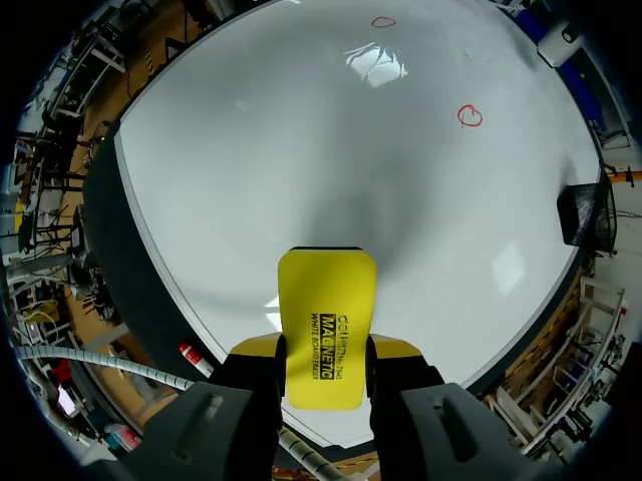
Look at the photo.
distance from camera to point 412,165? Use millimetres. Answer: 158
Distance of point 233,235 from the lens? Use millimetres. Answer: 169
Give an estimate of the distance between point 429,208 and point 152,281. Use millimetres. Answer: 294
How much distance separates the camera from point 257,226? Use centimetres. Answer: 16.8
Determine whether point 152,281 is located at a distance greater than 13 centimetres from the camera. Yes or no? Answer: yes
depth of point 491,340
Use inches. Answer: 6.7
